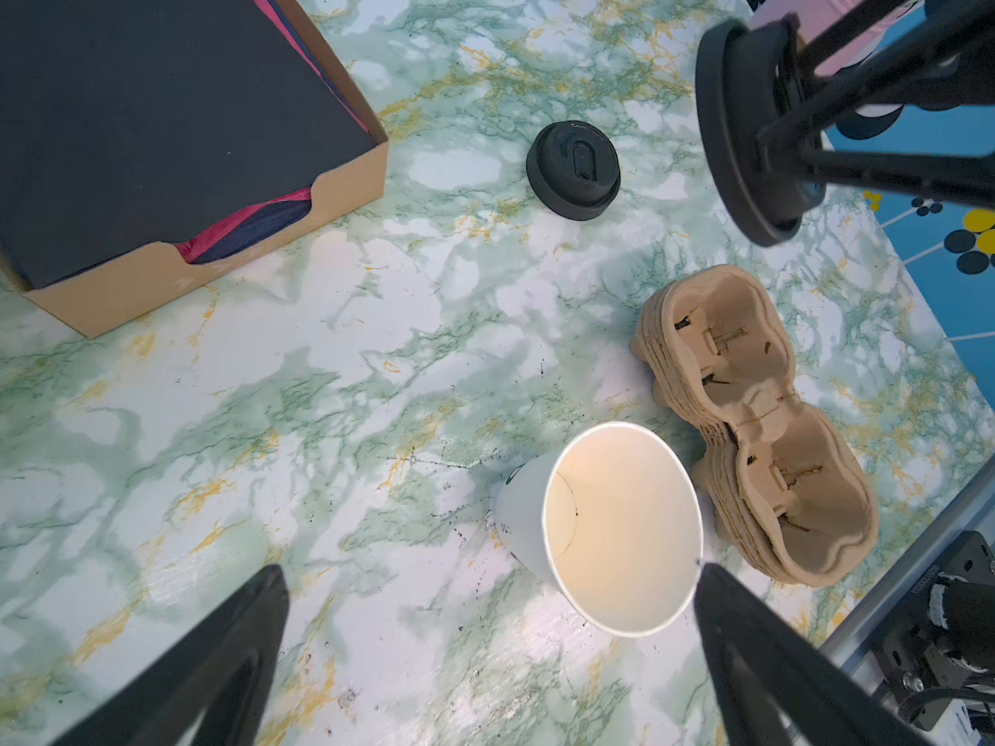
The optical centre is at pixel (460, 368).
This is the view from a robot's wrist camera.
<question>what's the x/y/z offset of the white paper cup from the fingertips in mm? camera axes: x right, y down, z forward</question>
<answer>(78, 49, 186)</answer>
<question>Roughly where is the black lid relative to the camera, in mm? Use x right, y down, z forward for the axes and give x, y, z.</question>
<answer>(79, -148, 365)</answer>
